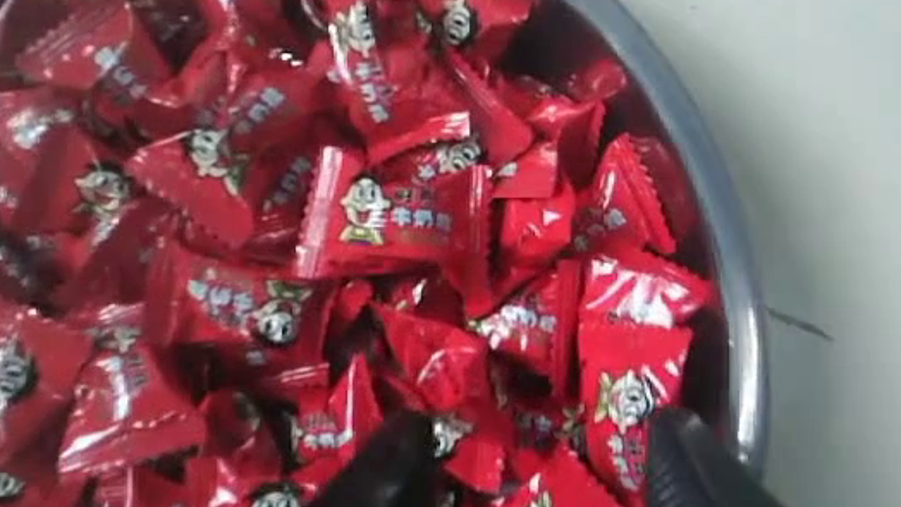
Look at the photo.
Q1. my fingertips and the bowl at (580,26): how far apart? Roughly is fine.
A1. The gap is 11 cm.

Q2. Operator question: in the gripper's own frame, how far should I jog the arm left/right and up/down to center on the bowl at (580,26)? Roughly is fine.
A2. The gripper should go 1 cm to the right and 5 cm up.

